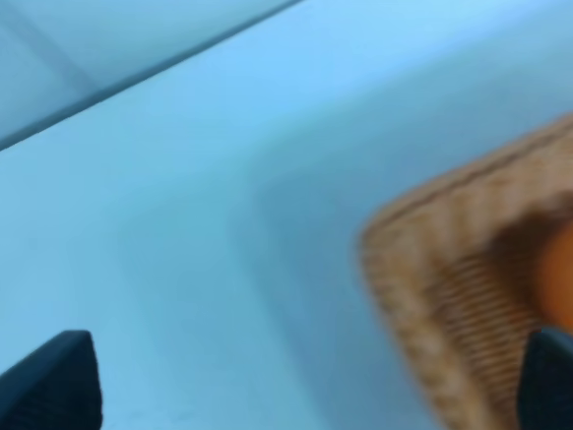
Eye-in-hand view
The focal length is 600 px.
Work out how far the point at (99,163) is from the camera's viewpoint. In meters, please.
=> I'd estimate 0.430 m.
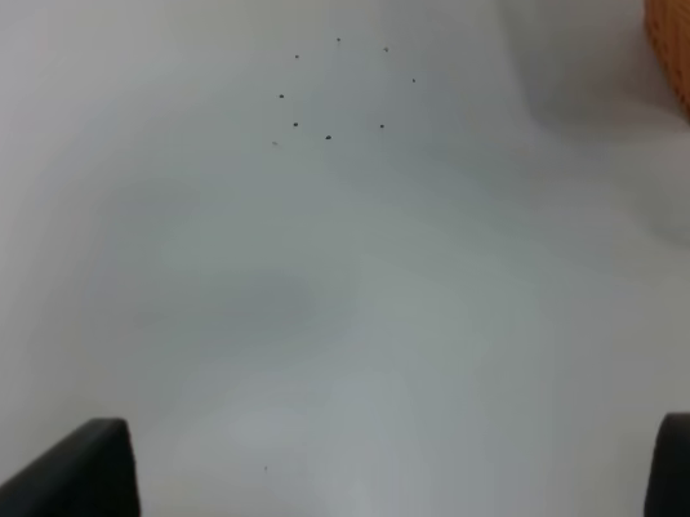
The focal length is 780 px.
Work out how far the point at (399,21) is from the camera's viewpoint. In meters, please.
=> I'd estimate 0.535 m.
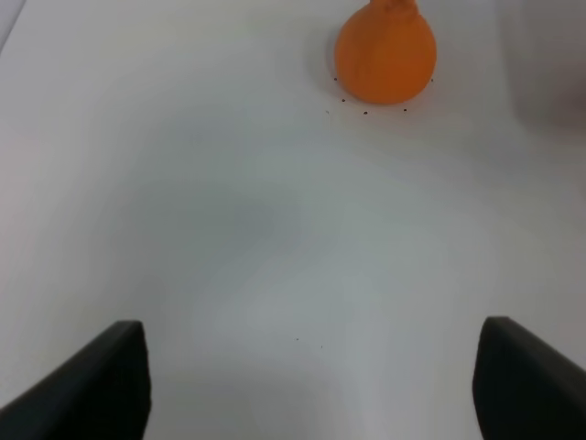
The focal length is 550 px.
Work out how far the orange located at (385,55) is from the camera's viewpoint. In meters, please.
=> I'd estimate 0.426 m.
